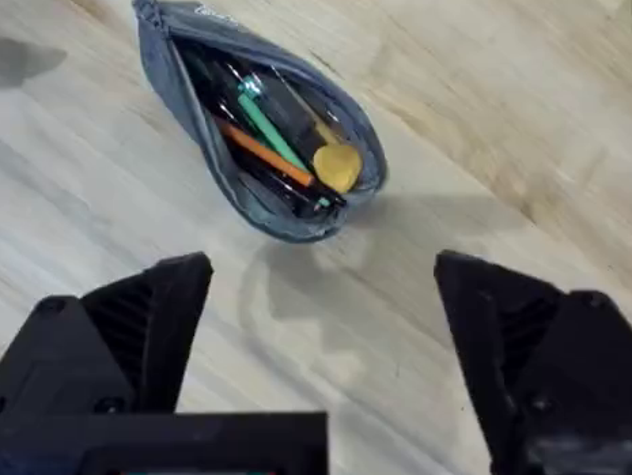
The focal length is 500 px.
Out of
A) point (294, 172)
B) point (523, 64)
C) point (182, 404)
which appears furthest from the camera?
point (182, 404)

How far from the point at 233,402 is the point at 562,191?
351 mm

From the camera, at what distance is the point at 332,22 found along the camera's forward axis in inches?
16.89

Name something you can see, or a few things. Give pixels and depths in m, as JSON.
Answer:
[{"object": "orange pen", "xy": [268, 154], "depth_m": 0.400}]

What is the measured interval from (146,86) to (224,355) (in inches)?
9.89

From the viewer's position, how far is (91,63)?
437 mm

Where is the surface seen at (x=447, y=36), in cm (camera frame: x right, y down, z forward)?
(11.4, -17.5, 42.7)

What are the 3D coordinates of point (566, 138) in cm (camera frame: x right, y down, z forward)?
(21.9, -8.7, 43.2)

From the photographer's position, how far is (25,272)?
454 mm

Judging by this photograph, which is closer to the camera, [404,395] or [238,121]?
[238,121]

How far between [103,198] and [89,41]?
0.138 metres

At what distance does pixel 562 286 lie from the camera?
1.452 ft

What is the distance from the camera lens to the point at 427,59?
1.409ft

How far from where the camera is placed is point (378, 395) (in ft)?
1.494

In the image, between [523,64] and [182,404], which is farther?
[182,404]

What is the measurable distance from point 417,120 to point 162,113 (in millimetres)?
225

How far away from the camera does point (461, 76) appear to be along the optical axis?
0.430m

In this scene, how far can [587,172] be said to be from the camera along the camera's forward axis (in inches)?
17.07
